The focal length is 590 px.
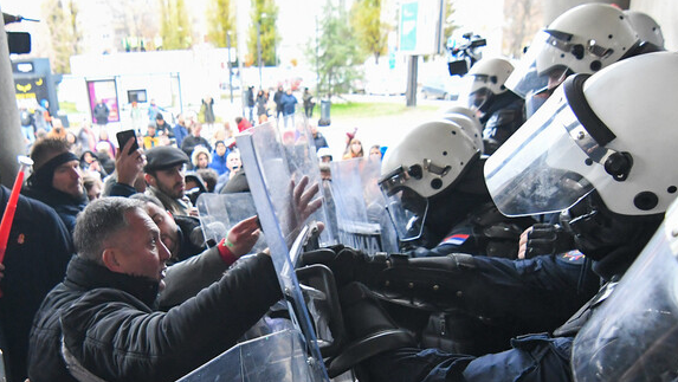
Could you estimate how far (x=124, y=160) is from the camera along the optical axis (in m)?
3.35

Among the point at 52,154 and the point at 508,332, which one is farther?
the point at 52,154

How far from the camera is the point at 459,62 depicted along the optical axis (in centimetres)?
745

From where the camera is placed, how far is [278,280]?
5.07 feet

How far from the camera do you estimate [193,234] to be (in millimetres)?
3030

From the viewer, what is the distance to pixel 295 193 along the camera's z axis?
1809mm

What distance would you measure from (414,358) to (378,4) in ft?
51.3

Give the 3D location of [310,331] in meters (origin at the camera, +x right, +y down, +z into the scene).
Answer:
(-0.07, 0.35, 1.43)

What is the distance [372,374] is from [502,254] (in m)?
1.33

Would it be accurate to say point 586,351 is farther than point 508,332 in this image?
No

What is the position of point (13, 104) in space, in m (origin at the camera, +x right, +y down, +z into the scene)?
(-2.56, -0.68, 4.38)

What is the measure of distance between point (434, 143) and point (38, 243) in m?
1.97

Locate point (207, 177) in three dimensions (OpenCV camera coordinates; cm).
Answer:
(-129, -13, 561)

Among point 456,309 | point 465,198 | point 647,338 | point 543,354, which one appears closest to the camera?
point 647,338

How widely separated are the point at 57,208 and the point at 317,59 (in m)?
13.7

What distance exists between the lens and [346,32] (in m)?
16.2

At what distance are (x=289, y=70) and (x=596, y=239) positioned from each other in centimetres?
1567

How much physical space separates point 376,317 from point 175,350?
57 cm

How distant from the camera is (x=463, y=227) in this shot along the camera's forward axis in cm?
279

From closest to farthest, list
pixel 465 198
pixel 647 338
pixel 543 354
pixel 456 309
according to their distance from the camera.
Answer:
pixel 647 338
pixel 543 354
pixel 456 309
pixel 465 198

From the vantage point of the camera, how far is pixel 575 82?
6.57ft

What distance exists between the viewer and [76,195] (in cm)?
331

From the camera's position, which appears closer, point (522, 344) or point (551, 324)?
point (522, 344)
